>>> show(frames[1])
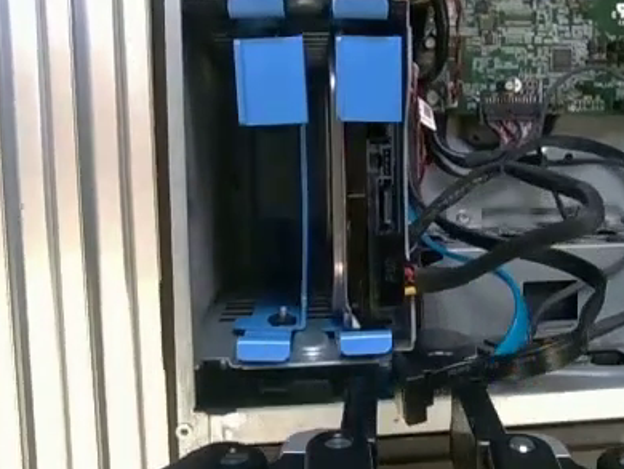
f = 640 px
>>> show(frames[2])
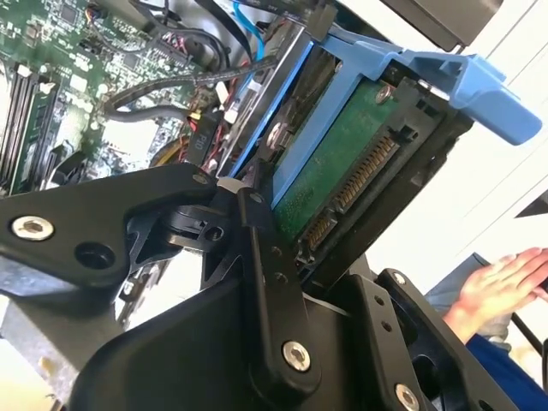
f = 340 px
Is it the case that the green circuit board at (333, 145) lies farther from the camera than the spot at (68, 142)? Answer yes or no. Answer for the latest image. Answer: No.
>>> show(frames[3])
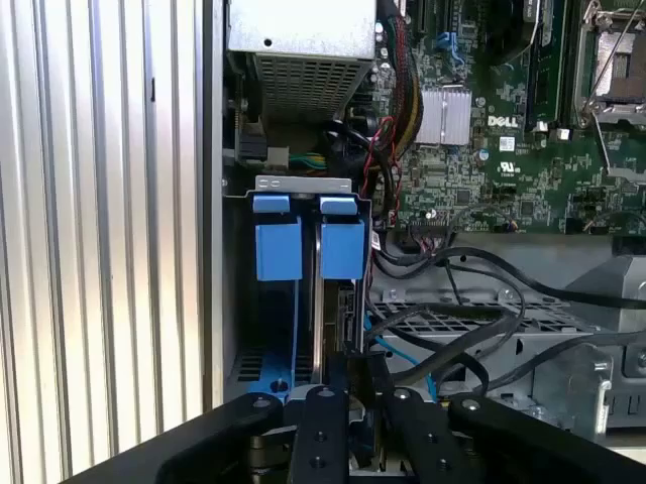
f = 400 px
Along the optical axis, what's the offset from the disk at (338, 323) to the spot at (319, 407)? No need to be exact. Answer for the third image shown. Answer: Approx. -0.09m.
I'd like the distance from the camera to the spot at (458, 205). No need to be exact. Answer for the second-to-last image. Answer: Approx. 0.41m.
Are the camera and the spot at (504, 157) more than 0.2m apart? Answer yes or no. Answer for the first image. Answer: Yes.
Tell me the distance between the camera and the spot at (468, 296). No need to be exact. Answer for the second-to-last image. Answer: Approx. 0.66m.
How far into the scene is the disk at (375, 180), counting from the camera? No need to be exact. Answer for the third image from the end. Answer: Approx. 0.20m.
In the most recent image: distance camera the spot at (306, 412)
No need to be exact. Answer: Approx. 0.10m.
